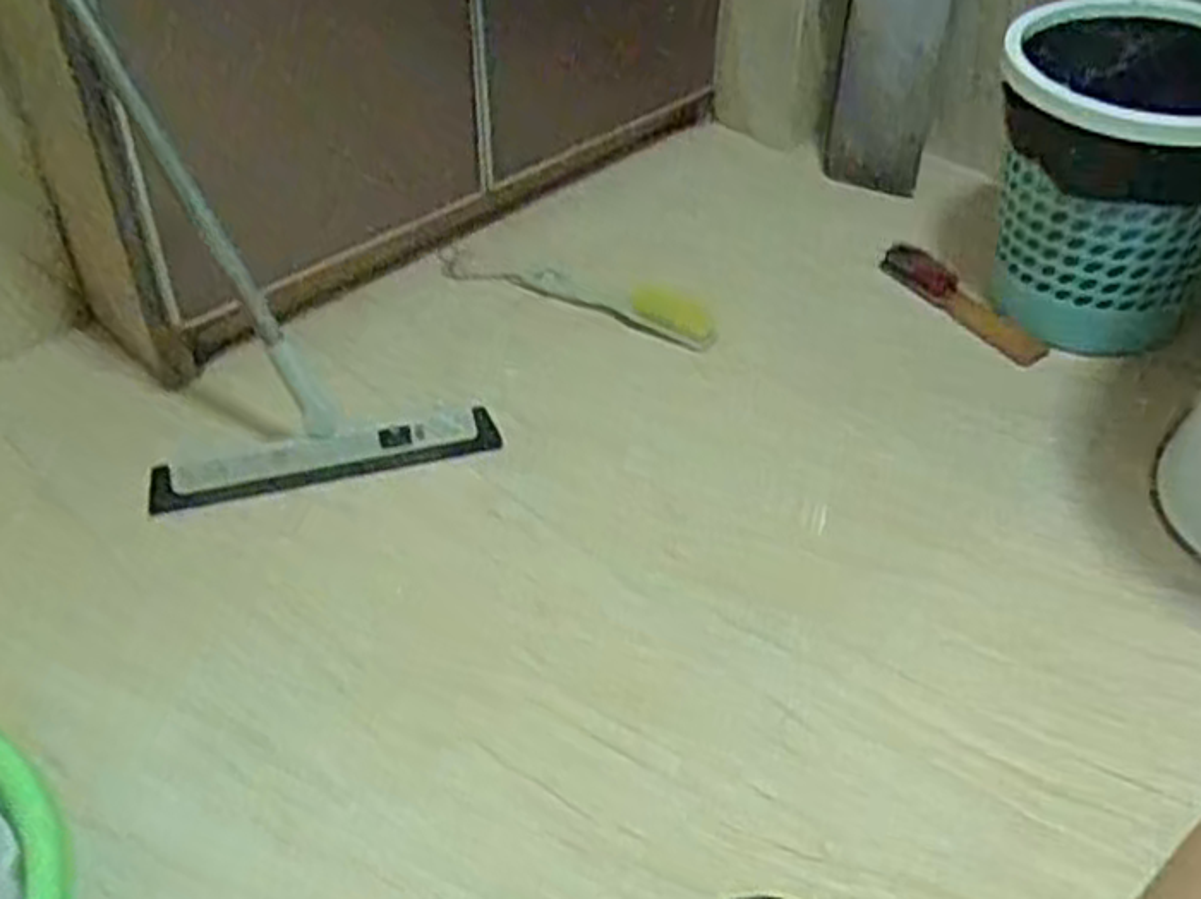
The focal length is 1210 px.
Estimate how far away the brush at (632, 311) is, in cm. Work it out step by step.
Opposite edges: (440, 252), (716, 333)
Physical span across the view ≈ 30.3 cm
Span in the image = √((716 - 440)² + (333 - 252)²) = 288 px
Depth = focal length × physical span / span in the image = 1210 × 30.3 / 288 = 127.3 cm
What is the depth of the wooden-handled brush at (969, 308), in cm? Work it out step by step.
Opposite edges: (887, 248), (1042, 358)
Physical span across the view ≈ 19.4 cm
Span in the image = √((1042 - 887)² + (358 - 248)²) = 190 px
Depth = focal length × physical span / span in the image = 1210 × 19.4 / 190 = 123.5 cm
